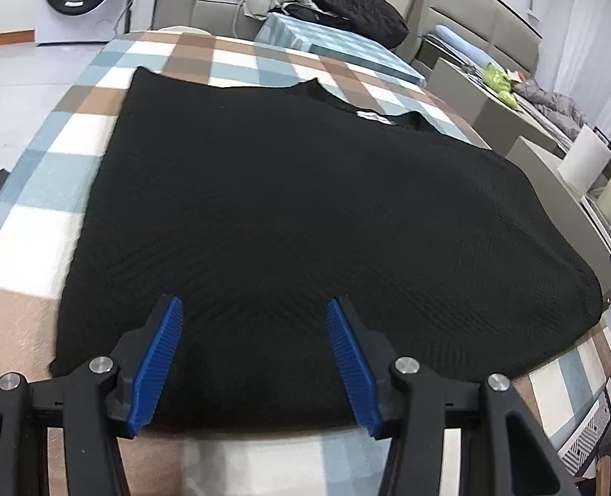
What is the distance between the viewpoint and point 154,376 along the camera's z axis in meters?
0.081

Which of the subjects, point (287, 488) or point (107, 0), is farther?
point (107, 0)

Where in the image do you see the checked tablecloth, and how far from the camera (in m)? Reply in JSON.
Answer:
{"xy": [40, 186], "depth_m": 0.194}

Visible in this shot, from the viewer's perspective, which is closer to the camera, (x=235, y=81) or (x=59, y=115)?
(x=59, y=115)

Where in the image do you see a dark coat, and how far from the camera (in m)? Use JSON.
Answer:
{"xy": [348, 0], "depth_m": 1.679}

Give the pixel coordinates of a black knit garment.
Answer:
(290, 223)

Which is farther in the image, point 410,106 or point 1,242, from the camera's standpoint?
point 410,106

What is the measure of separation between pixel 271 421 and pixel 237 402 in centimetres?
2.0

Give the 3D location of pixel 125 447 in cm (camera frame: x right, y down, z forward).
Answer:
(-8.0, 9.9, 11.8)

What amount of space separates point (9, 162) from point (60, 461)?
3.977ft

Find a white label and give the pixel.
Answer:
[373, 117]

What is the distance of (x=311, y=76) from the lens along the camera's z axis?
0.541 m

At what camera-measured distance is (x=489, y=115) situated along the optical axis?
923mm

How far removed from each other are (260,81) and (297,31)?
111.3 centimetres

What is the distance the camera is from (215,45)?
0.522m

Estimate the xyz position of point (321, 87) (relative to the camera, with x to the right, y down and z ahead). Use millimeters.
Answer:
(31, -241, 458)

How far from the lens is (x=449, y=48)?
2406 mm

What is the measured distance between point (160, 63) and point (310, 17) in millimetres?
1569

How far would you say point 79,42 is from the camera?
59.68 inches

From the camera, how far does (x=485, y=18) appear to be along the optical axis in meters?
2.597

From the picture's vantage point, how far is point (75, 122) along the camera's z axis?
10.13 inches
